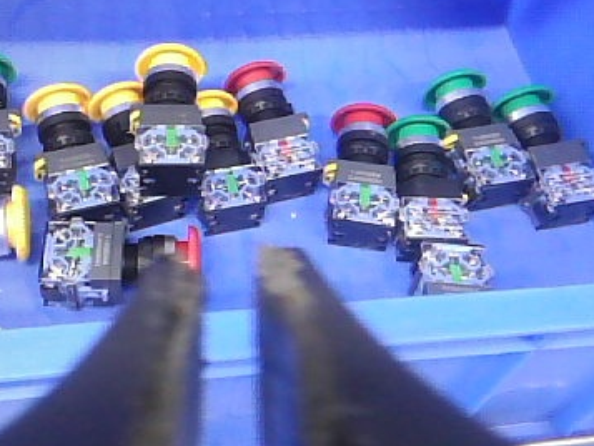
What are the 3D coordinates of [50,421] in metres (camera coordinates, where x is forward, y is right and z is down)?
(0.074, -0.022, 0.018)

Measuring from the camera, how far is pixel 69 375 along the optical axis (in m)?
0.086

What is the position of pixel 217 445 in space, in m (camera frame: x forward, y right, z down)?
(0.357, -0.034, 0.092)

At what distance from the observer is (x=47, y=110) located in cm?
43.1

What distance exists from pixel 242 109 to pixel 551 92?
0.182m

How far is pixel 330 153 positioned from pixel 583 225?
146mm

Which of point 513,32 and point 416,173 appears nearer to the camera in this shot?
point 416,173

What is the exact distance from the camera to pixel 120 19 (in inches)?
20.00

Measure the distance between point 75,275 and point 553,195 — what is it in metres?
0.255

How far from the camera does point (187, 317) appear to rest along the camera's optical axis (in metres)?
0.100

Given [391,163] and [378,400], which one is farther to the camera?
[391,163]

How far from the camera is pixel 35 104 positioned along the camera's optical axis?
43.3cm

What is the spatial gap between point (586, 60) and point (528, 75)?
6.2 centimetres

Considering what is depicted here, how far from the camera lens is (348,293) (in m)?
0.440

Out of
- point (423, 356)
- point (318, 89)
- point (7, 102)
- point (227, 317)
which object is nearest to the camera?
point (227, 317)

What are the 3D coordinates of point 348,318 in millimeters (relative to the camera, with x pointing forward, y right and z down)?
(94, 6, 11)

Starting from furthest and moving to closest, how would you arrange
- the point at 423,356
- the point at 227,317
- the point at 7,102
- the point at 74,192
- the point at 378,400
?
the point at 7,102 → the point at 74,192 → the point at 423,356 → the point at 227,317 → the point at 378,400

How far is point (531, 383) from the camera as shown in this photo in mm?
355

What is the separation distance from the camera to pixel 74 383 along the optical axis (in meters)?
0.083

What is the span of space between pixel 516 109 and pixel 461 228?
0.310ft

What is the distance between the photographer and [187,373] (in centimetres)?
9.1

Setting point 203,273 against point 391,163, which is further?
point 391,163

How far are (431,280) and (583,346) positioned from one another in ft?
0.352
